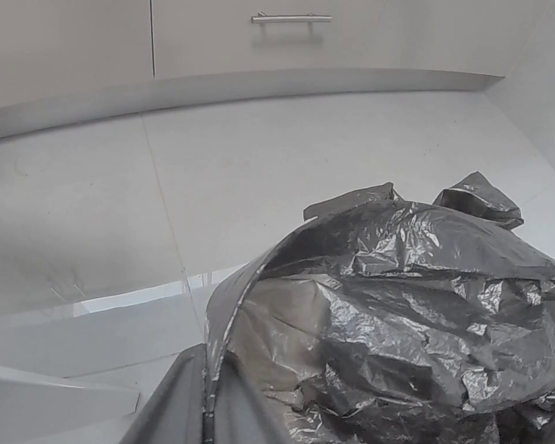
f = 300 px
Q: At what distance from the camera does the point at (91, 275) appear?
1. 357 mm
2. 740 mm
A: 1.
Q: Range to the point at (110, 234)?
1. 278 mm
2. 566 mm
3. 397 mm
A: 3.
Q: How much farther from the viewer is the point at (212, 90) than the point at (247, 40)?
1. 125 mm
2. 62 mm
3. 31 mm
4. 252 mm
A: 1.
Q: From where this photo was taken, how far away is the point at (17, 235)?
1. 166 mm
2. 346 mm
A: 2.
